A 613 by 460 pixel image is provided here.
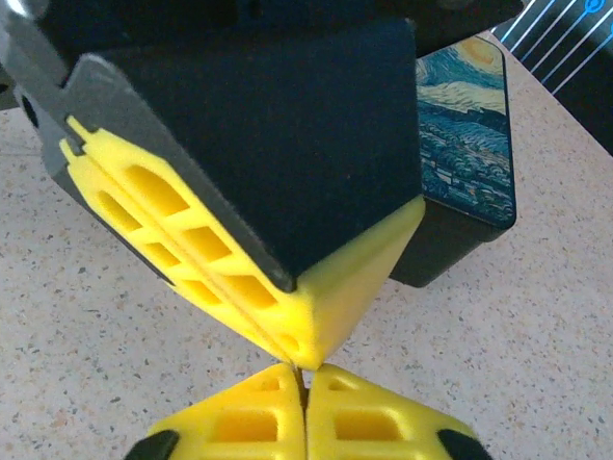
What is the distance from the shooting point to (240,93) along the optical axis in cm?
5.2

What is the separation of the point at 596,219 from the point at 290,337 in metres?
0.404

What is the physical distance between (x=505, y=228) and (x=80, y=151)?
203mm

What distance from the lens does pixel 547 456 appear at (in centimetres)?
24.3

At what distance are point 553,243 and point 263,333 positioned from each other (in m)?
0.338

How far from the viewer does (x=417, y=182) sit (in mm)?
76

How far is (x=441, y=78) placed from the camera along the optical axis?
0.262 metres

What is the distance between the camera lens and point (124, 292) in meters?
0.222

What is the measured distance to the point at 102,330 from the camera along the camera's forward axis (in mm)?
209

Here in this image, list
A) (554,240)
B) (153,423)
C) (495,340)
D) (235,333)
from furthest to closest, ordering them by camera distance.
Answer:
(554,240)
(495,340)
(235,333)
(153,423)

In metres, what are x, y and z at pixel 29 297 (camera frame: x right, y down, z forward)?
(-0.144, 0.035, 0.207)

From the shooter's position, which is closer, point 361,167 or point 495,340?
point 361,167

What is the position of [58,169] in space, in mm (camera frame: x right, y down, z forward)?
(-46, -11, 74)

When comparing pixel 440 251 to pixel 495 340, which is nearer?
pixel 440 251

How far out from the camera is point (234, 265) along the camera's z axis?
64 millimetres

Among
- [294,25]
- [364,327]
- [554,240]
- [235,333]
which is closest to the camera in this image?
[294,25]

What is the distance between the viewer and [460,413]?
0.241m

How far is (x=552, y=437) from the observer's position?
0.821 ft

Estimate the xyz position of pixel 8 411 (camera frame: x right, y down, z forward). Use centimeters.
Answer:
(-13.6, 8.3, 18.0)

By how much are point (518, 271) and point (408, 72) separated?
11.20 inches

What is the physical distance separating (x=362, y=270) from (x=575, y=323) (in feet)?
1.018

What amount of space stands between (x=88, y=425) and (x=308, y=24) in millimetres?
202

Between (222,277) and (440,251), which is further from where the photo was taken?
(440,251)
